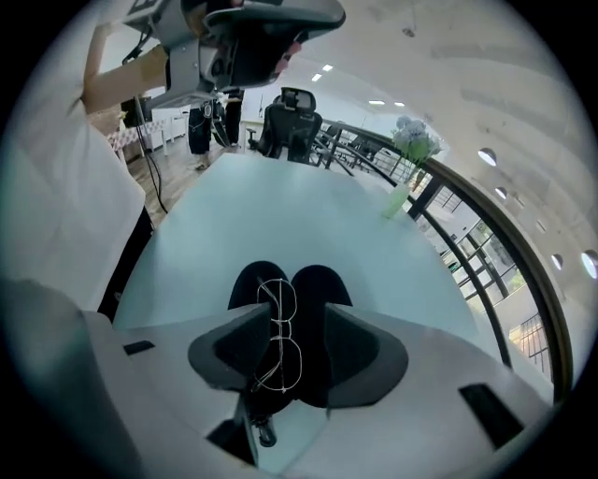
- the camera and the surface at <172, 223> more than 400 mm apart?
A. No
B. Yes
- A
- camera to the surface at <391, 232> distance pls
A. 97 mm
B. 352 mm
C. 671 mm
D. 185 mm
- B
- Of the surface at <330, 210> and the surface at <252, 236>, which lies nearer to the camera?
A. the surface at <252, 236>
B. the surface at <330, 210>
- A
